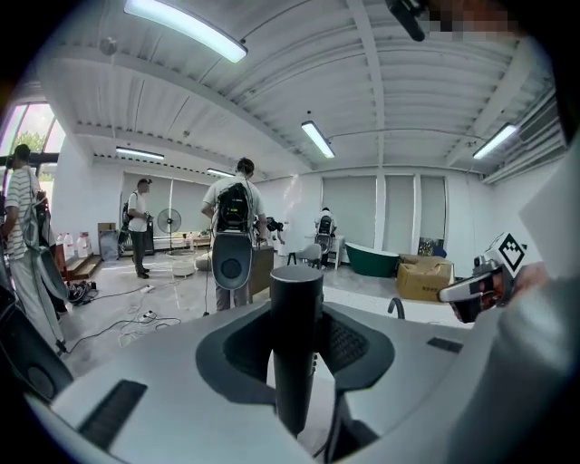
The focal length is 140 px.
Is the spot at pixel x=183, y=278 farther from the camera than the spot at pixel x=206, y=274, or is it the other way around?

the spot at pixel x=206, y=274

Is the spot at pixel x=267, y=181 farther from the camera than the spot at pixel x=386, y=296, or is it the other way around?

the spot at pixel x=267, y=181

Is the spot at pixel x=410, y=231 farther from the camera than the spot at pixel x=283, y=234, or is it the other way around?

the spot at pixel x=283, y=234

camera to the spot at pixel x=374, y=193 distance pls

10.7 feet

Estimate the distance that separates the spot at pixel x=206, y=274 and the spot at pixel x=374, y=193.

14.5 feet

